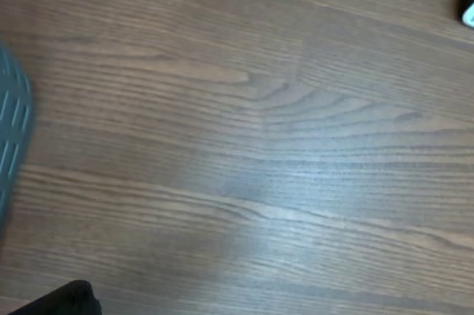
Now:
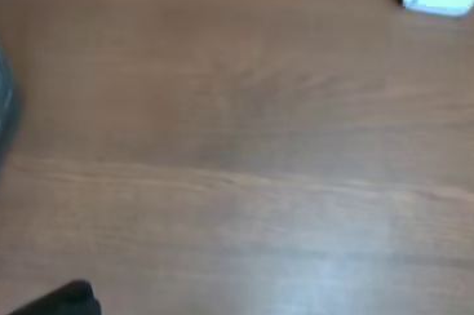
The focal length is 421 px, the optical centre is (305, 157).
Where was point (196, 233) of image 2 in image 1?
[219, 264]
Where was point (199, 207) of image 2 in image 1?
[223, 237]
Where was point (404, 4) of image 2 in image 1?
[463, 19]
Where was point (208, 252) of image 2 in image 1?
[229, 284]
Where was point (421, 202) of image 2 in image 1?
[436, 247]
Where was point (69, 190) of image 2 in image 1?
[90, 209]
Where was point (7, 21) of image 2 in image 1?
out of view
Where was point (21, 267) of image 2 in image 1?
[45, 287]
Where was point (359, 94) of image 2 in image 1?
[396, 124]
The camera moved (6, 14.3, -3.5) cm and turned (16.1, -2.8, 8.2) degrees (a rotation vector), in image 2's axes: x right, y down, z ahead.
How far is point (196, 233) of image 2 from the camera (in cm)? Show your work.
Match in image 1: (219, 264)
Lens distortion: small
Without the rotation = (219, 264) rotated by (-16.1, 2.8, -8.2) degrees = (258, 413)
Disparity in y = 413 - 233 = 180 px
Pixels from centre = 413 - 157 = 256 px
Depth = (focal length * move down - pixels from centre * move ahead) / disparity = (421 * 14.3 - 256 * (-3.5)) / 180 = (6020.3 - (-896)) / 180 = 6916.3 / 180 = 38.4 cm
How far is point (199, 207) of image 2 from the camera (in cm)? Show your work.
Match in image 1: (223, 237)
Lens distortion: small
Without the rotation = (223, 237) rotated by (-16.1, 2.8, -8.2) degrees = (259, 380)
Disparity in y = 380 - 207 = 173 px
Pixels from centre = 380 - 157 = 223 px
Depth = (focal length * move down - pixels from centre * move ahead) / disparity = (421 * 14.3 - 223 * (-3.5)) / 173 = (6020.3 - (-780.5)) / 173 = 6800.8 / 173 = 39.3 cm
